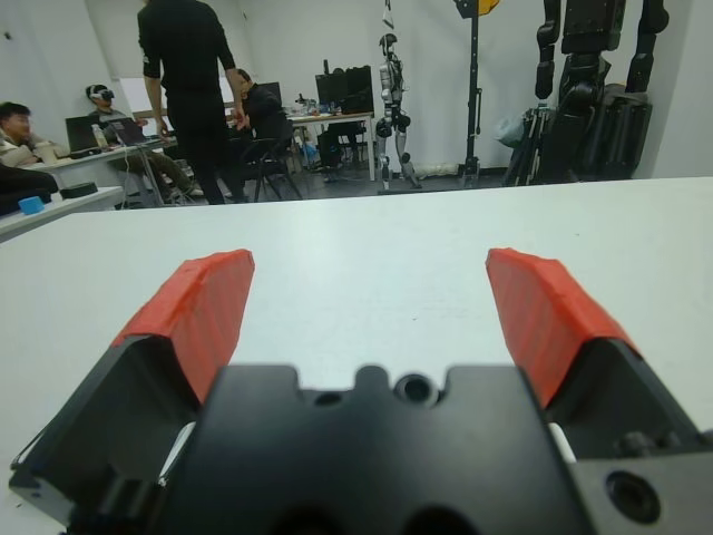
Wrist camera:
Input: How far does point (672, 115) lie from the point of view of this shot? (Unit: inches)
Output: Its depth is about 73.0 in.
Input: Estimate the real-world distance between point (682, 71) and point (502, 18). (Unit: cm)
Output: 158.9 cm or so.
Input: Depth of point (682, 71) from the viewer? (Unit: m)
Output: Roughly 1.735 m.
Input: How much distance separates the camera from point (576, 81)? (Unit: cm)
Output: Estimated at 155.1 cm.
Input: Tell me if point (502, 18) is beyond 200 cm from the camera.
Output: Yes
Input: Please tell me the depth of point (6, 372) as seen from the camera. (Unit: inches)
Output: Roughly 11.2 in.
